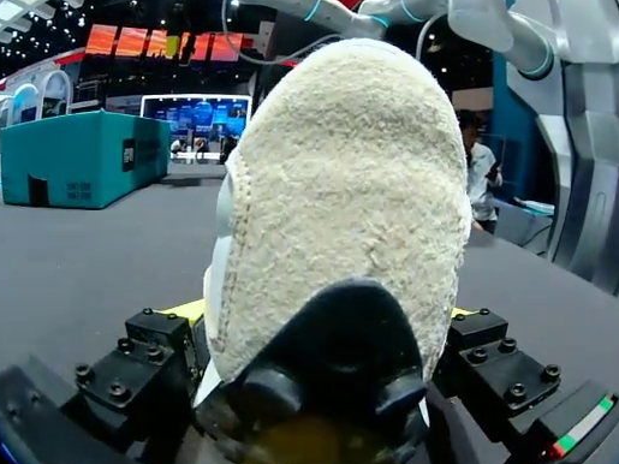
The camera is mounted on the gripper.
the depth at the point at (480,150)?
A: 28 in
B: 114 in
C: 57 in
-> C
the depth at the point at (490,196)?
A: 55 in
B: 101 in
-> A
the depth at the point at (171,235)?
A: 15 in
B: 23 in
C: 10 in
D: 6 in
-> C
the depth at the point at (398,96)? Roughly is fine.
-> 2 in.
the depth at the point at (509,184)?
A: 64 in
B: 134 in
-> A
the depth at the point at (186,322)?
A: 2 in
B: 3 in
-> B
